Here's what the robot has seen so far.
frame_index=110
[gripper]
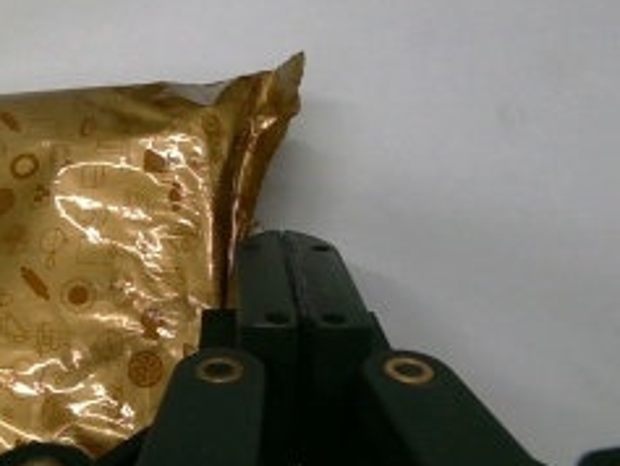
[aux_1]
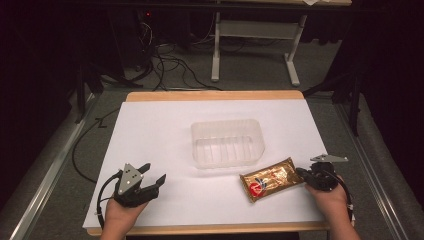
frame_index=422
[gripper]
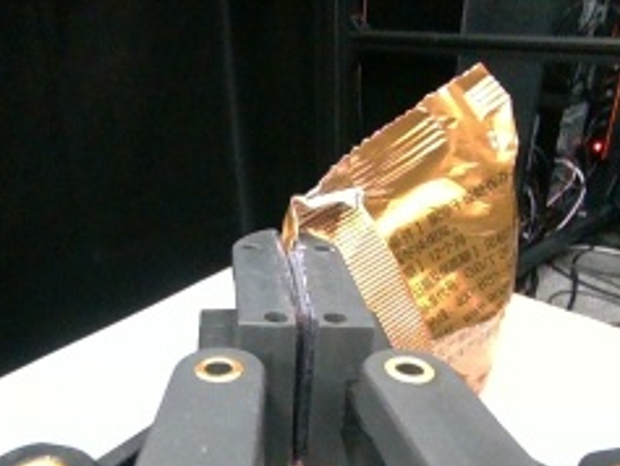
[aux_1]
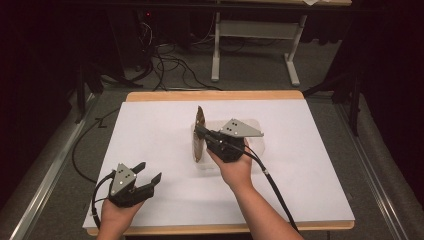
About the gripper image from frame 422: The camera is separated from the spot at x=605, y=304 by 62.6 inches.
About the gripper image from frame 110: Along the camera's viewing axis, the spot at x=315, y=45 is 6.4 inches out.
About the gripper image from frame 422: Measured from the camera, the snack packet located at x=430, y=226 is 4.9 inches away.
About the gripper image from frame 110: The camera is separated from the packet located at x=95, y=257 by 3.6 inches.
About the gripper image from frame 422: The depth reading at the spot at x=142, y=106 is 46.0 inches.
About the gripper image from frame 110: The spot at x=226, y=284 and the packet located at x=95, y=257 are 0.9 inches apart.
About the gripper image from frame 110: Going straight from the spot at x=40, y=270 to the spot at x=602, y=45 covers 6.1 inches.
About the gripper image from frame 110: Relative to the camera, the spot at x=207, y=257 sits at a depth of 3.7 inches.
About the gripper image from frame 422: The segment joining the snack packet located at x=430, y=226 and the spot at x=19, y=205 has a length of 42.3 inches.
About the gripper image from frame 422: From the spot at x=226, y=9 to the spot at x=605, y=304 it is 47.8 inches.
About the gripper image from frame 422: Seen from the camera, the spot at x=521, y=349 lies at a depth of 17.3 inches.
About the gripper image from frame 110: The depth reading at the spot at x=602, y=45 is 6.5 inches.
